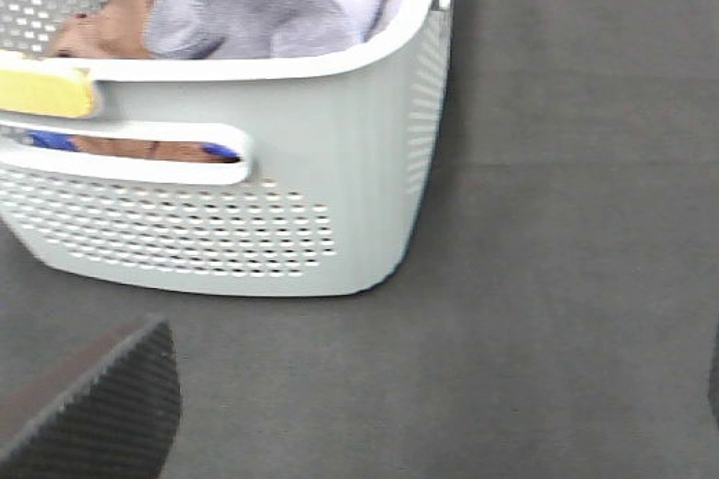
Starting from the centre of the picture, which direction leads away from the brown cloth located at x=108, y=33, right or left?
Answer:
right
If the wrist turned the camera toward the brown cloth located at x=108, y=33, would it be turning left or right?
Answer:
left
